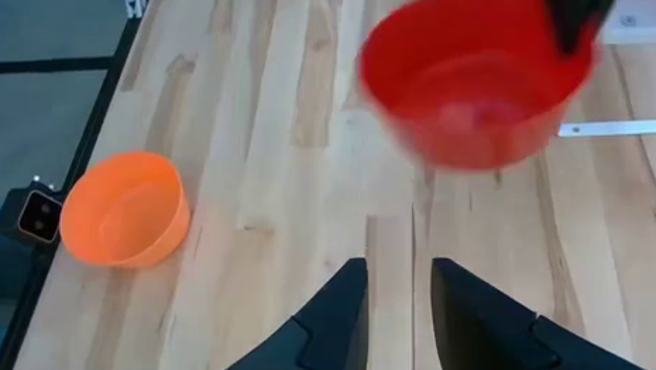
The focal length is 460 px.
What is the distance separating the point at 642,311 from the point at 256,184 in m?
0.373

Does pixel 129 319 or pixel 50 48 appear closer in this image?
pixel 129 319

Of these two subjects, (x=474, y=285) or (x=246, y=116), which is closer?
(x=474, y=285)

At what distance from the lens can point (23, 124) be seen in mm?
1802

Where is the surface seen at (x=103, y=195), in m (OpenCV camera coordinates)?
(-0.227, 0.011, 0.486)

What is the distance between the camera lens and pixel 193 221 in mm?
476

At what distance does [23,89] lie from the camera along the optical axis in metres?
1.896

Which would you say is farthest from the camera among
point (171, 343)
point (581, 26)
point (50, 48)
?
point (50, 48)

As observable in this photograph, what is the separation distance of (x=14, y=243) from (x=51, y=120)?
1445 millimetres

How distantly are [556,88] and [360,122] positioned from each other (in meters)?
0.270

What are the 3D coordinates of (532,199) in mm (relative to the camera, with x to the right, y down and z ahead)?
(193, 14, 420)

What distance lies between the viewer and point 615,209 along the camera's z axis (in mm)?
400

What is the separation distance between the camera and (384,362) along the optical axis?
374mm

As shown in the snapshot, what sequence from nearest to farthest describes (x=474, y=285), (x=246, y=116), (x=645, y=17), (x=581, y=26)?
(x=474, y=285), (x=581, y=26), (x=645, y=17), (x=246, y=116)

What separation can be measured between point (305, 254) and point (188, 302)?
4.58 inches

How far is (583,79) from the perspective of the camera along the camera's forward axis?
22.3 cm

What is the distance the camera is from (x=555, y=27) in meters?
0.234

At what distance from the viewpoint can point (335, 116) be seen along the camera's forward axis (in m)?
0.509

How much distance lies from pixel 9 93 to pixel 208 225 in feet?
6.091

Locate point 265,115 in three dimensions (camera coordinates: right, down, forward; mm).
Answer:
(-68, -78, 527)

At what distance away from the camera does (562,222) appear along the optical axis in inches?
15.91

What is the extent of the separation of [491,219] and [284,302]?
206 mm

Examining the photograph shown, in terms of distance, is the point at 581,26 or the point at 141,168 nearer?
the point at 581,26
